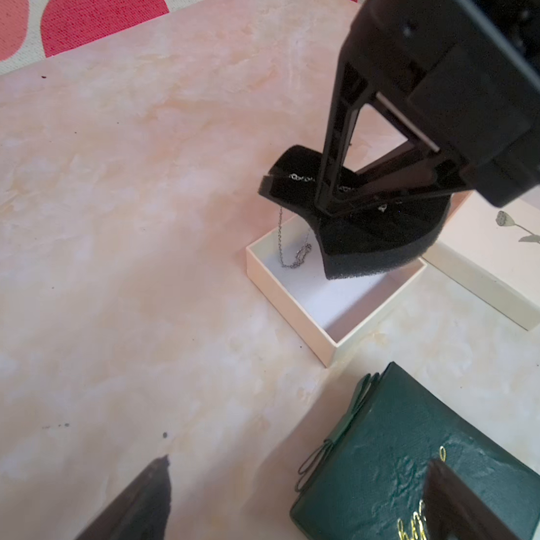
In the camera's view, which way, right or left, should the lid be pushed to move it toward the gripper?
left
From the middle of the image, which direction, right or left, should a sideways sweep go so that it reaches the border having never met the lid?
left
